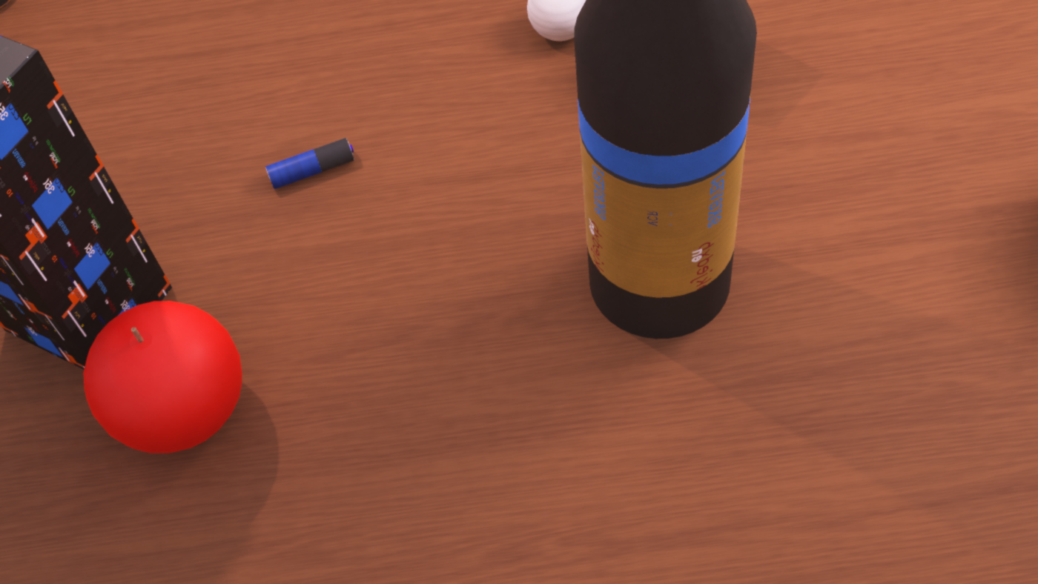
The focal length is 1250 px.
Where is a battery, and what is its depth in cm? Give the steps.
Location: (310, 163)
Opposite edges: (270, 177), (352, 148)
Apparent size = √((352 − 270)² + (177 − 148)²) = 87 px
Real size ≈ 5.0 cm
Distance = focal length × real size ÷ apparent size = 1250 × 5.0 ÷ 87 = 71.8 cm
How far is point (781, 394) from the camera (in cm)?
63.4
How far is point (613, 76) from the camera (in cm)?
50.7
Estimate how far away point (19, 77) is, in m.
0.542
